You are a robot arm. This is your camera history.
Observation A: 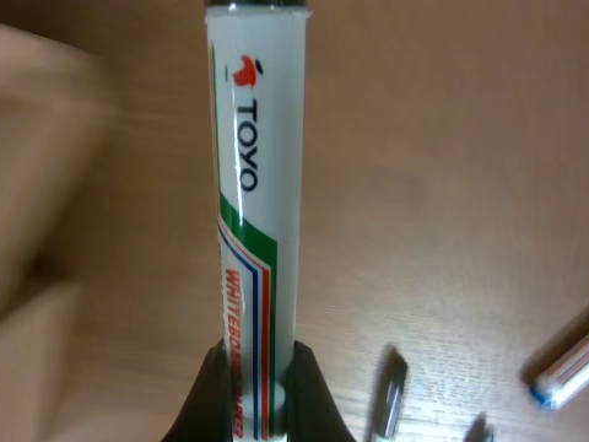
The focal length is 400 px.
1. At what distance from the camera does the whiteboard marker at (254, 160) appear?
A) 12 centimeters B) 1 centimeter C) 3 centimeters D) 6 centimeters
D
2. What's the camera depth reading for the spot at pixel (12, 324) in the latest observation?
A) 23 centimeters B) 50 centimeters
A
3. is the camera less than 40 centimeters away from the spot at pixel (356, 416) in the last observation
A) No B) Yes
B
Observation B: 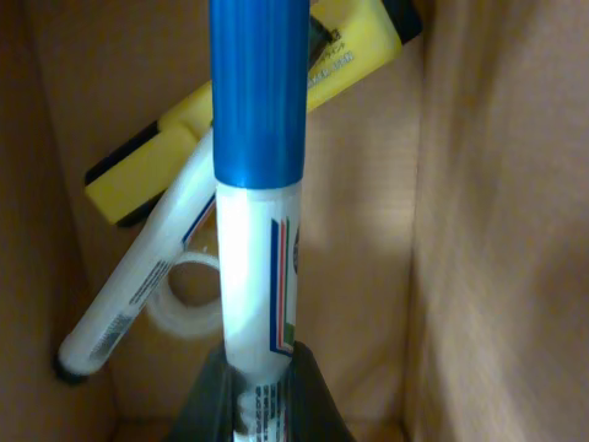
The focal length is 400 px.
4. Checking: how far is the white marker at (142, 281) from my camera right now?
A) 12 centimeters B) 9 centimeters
A
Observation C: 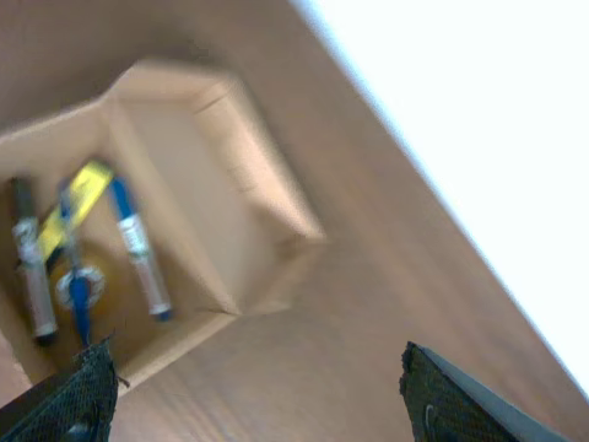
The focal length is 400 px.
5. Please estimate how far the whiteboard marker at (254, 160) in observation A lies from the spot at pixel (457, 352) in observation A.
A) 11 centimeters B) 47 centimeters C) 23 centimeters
C
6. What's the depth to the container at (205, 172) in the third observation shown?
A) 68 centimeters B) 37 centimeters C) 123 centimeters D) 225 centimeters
B
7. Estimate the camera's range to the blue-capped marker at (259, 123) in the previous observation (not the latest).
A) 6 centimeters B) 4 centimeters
A
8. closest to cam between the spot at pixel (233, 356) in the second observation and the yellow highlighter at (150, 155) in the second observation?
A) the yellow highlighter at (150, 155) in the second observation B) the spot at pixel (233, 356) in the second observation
B
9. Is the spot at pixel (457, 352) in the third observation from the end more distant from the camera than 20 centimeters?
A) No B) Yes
B
